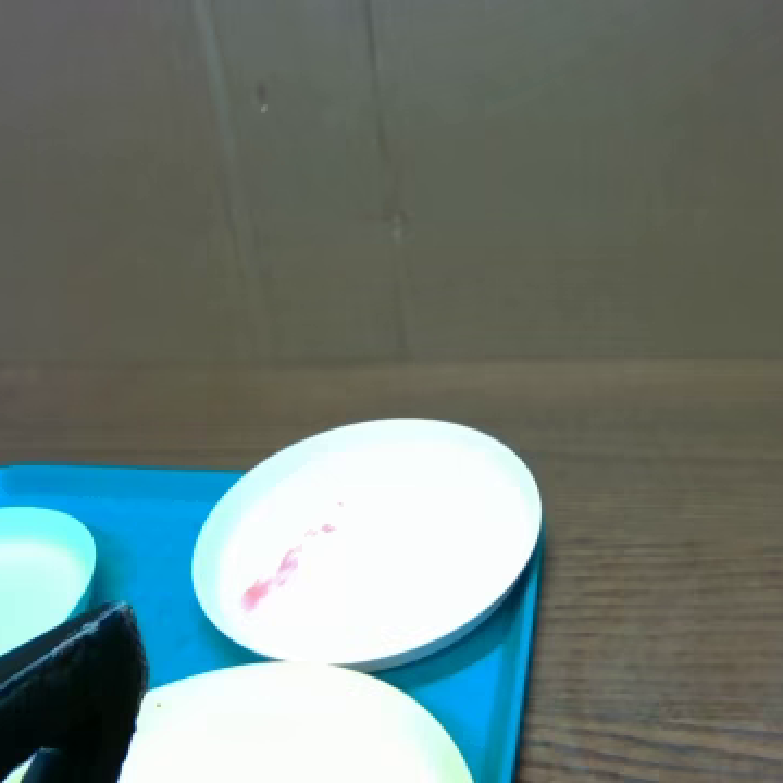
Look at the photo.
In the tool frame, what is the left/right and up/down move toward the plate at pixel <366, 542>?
left by 64 millimeters, down by 171 millimeters
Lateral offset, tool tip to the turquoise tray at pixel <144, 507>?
left by 221 millimeters
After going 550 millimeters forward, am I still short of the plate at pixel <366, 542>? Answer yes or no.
no
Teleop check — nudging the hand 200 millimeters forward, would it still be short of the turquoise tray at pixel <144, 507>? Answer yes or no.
yes
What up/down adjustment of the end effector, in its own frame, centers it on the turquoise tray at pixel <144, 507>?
down by 191 millimeters
